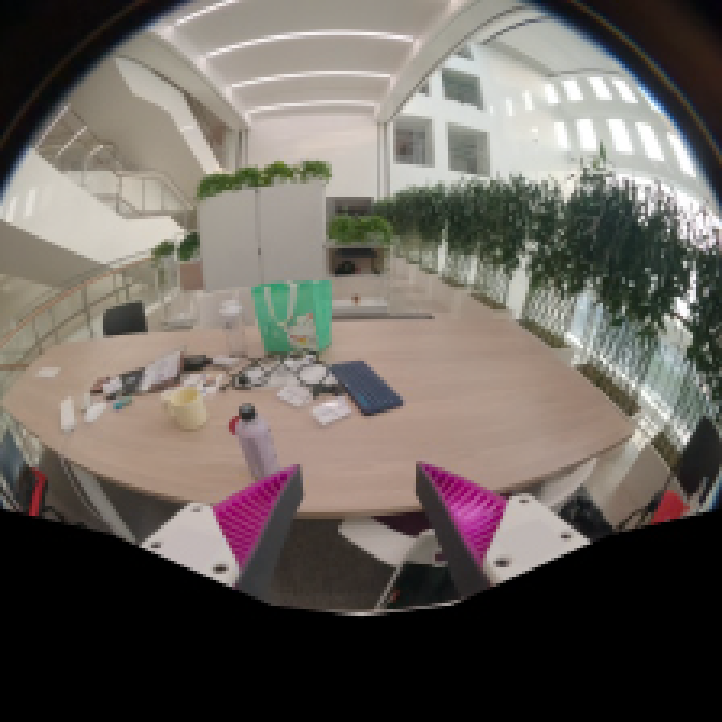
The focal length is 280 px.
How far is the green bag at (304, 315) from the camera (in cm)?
104.1
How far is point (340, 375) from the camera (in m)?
0.893
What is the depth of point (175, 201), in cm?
433.6
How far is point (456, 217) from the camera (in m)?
3.298
